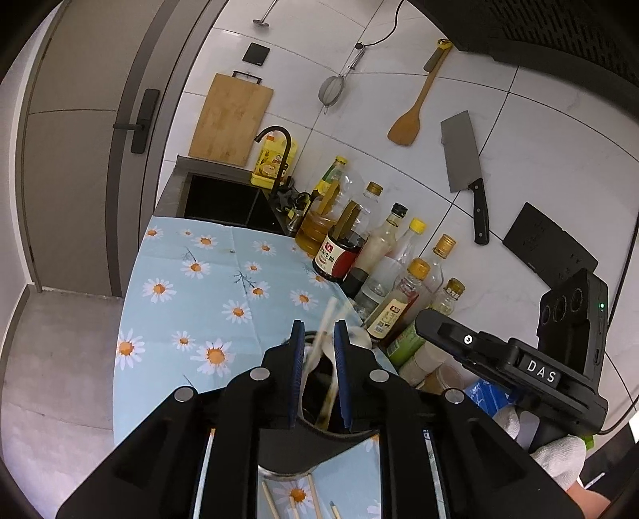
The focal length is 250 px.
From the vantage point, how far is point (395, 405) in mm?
64

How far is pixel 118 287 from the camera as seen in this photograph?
1062 millimetres

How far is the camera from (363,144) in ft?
2.26

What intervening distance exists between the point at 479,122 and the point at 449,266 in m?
0.32

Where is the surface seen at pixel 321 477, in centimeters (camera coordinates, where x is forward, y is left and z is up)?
(22.4, 0.0, -26.1)

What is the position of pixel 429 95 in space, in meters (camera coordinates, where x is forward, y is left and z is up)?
(0.476, -0.279, 0.441)

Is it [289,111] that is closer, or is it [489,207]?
[489,207]

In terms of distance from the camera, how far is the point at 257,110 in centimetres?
83.3

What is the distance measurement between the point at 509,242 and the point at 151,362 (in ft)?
1.89

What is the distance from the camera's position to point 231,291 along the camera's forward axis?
440mm

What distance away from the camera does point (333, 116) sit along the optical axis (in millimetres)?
850

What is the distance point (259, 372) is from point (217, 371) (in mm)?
272

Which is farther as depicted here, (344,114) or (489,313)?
(344,114)

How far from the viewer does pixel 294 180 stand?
1.07 metres

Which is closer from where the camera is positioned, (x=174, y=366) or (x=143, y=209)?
(x=174, y=366)

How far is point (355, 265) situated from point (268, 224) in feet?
1.33

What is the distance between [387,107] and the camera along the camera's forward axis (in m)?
0.60

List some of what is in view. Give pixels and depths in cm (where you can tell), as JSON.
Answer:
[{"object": "daisy tablecloth", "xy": [191, 279], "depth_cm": 41.4}, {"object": "black sink", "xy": [224, 203], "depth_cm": 95.5}, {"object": "dark round utensil holder", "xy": [319, 446], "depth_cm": 14.3}, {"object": "white spoon", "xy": [359, 337]}]
